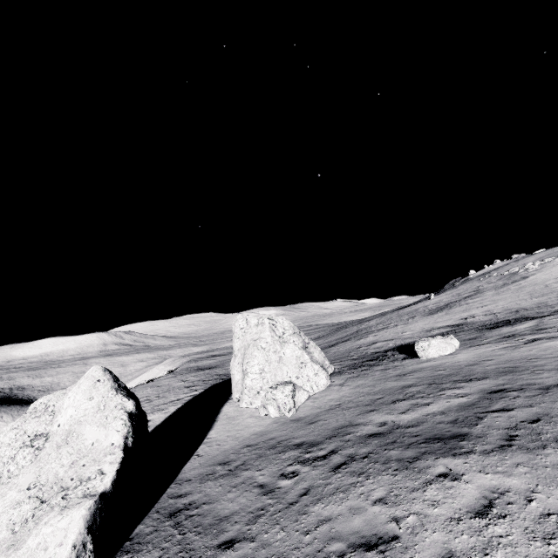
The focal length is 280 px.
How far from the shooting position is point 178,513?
9562mm

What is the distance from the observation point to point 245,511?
848 centimetres

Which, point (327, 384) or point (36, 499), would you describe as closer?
point (36, 499)

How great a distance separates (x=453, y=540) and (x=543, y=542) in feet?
4.57

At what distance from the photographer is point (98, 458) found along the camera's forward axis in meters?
9.82

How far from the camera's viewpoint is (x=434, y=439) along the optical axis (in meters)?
8.48

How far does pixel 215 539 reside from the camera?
25.3 feet

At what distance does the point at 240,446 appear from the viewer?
44.3ft

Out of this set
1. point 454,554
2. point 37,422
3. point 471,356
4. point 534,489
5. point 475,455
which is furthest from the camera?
point 471,356

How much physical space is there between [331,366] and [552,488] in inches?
550

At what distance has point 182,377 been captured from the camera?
43250mm

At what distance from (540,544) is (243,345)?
619 inches

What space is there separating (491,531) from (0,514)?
12763 mm

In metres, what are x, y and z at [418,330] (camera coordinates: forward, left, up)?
(29.69, -14.80, -5.43)

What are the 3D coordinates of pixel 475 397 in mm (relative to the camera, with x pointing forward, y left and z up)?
(10820, -7625, -4582)

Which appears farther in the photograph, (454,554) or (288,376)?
(288,376)

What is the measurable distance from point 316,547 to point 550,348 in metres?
15.5

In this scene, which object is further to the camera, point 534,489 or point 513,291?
point 513,291

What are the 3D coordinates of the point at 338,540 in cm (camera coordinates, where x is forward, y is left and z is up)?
(619, -133, -581)

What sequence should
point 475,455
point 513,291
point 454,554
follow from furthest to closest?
point 513,291 > point 475,455 > point 454,554

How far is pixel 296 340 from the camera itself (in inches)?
723

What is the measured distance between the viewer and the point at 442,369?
15.1 m

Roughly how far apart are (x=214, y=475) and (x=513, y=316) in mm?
26967
